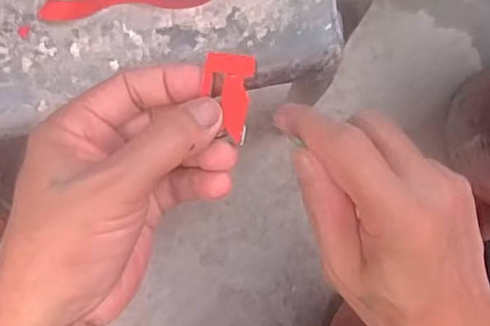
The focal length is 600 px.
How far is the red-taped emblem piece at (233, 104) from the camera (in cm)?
27.4
